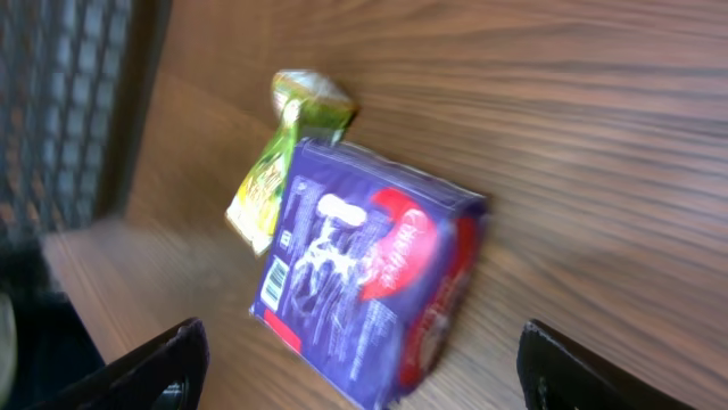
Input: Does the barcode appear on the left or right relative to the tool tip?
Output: Left.
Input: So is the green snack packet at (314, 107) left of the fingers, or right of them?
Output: Left.
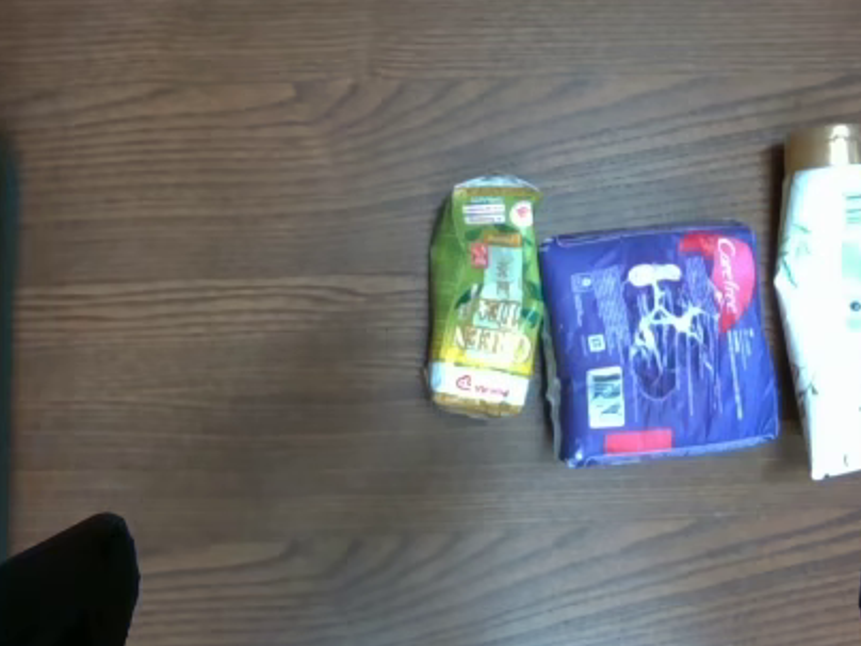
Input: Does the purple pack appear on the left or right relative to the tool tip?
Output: Right.
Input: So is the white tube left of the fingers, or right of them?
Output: Right.
